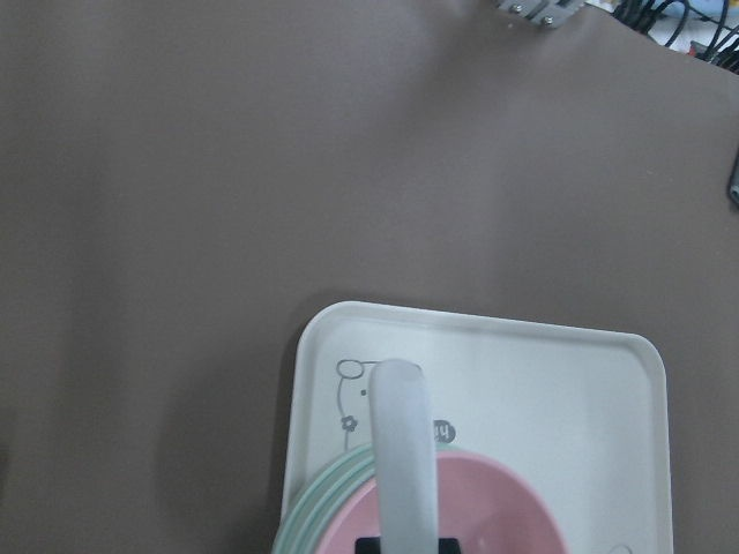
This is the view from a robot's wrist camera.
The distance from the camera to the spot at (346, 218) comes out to 360 millimetres.
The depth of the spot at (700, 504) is 445 millimetres.
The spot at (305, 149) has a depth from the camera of 356 millimetres.
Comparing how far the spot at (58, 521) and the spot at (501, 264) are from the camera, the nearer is the spot at (58, 521).
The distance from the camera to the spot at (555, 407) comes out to 401 millimetres.
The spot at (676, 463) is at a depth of 443 millimetres.
